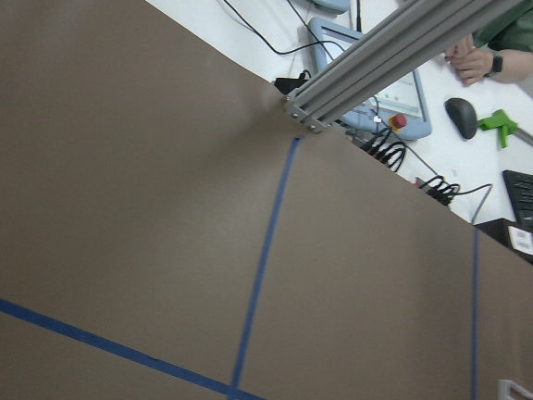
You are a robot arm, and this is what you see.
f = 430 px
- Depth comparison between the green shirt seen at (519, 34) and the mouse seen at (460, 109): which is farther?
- The green shirt.
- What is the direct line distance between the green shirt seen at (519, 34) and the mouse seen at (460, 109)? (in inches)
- They're about 16.2 inches apart.
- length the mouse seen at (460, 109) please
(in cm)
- Probably 9.3 centimetres.
